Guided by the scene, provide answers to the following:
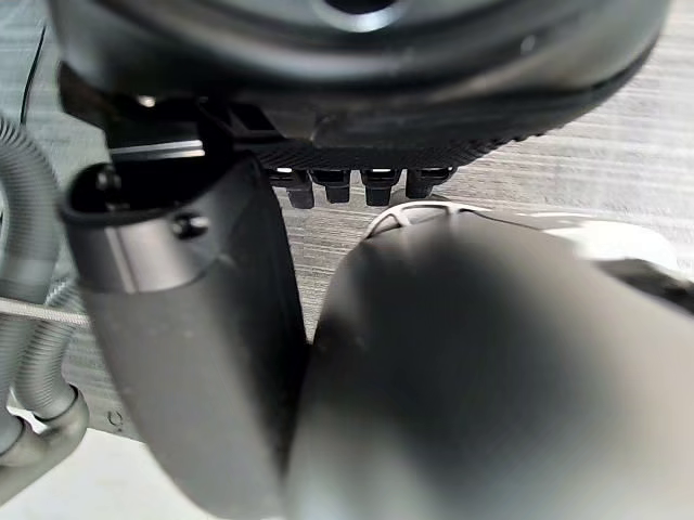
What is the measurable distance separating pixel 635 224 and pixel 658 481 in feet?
2.39

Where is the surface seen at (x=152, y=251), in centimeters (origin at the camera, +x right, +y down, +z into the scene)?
(-2.6, -0.2, 4.2)

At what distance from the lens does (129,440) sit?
0.78m

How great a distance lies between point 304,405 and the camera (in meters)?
0.07

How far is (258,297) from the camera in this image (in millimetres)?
55

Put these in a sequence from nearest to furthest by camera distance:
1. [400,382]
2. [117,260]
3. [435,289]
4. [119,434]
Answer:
[117,260]
[400,382]
[435,289]
[119,434]

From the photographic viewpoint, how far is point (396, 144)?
0.07 meters

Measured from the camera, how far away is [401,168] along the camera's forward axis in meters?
0.09

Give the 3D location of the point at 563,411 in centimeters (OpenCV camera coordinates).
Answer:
(3.5, 2.5, 5.5)

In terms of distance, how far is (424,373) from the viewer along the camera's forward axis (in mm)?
63

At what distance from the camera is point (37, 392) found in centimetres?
36.3

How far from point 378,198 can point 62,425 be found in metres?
0.50

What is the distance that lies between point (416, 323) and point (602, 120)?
71.1 centimetres

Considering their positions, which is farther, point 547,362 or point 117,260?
point 547,362

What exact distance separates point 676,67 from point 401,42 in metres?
0.81

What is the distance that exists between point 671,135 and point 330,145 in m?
0.78

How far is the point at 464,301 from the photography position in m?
0.09

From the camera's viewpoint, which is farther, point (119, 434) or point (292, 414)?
point (119, 434)

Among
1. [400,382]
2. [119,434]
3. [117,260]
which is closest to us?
[117,260]

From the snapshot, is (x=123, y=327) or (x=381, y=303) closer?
(x=123, y=327)

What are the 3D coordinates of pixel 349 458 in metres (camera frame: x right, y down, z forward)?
(-0.001, 0.032, 0.055)

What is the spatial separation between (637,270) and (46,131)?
1.03 metres

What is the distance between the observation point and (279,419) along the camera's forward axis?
0.200ft
